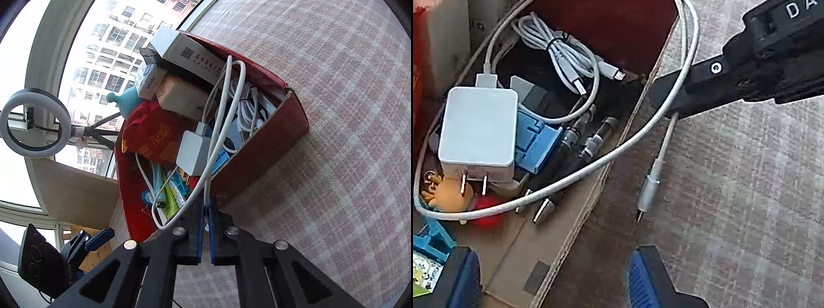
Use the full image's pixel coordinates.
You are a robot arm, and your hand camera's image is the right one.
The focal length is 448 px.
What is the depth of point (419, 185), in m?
0.27
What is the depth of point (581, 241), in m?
0.27
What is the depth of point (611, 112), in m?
0.31
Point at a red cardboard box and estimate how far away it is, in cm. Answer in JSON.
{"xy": [621, 11], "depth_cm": 31.0}
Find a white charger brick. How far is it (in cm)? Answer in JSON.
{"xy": [476, 127], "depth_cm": 26.0}
